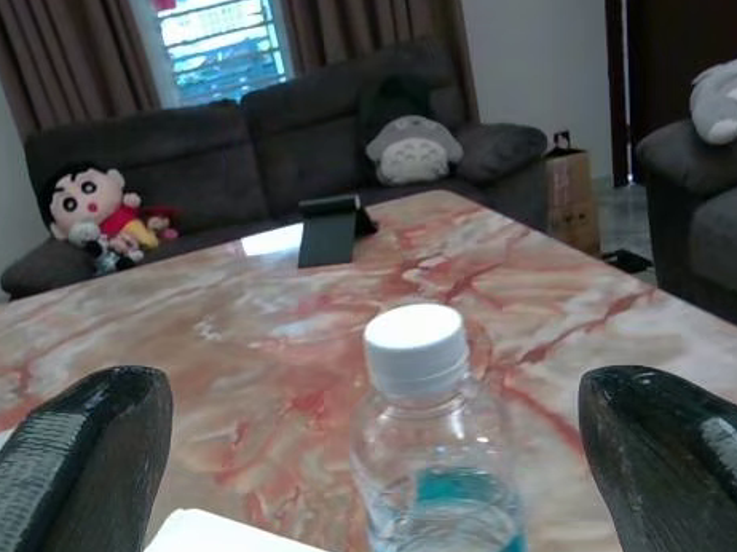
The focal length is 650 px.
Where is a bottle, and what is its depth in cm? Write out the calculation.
Position in the image: (431, 450)
Endpoints: (368, 512), (516, 486)
Apparent size = √((516 − 368)² + (512 − 486)²) = 150 px
True size ≈ 4.8 cm
Depth = focal length × true size ÷ apparent size = 650 × 4.8 ÷ 150 = 20.8 cm
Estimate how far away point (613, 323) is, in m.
0.442
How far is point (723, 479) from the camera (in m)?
0.067
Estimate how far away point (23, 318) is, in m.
0.802
